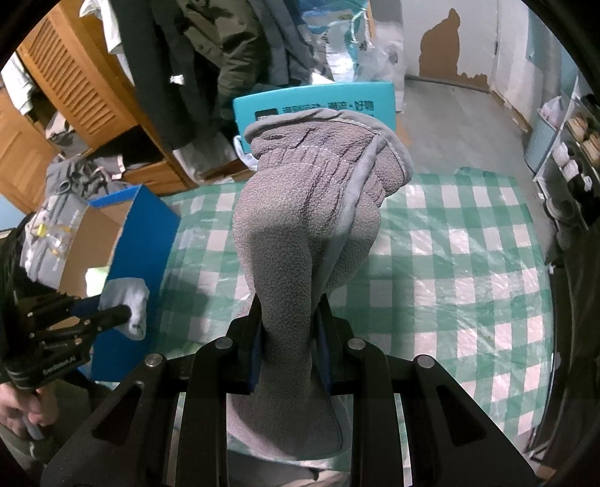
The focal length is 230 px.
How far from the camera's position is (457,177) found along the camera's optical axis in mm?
283

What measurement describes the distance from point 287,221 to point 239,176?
0.696m

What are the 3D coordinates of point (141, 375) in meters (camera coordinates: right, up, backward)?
(-0.048, -0.043, -0.055)

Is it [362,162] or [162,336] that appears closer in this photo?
[362,162]

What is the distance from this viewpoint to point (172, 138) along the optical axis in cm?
54.3

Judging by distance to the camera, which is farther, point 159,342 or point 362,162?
point 159,342

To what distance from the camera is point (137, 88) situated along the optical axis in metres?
0.426

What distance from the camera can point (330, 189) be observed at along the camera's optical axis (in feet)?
0.316

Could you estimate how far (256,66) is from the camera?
37.6 centimetres

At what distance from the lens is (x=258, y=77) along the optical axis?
0.408 m

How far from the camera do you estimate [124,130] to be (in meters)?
0.626

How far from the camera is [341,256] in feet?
0.344

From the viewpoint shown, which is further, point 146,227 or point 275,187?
point 146,227

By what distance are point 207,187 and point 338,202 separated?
0.357m

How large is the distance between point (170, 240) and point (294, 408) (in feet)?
1.198

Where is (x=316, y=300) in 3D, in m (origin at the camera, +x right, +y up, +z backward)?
(0.012, -0.026, -0.102)

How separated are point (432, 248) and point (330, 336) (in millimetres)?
263

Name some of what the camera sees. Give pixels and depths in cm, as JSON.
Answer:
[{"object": "large grey fleece glove", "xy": [311, 209], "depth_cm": 9.4}]
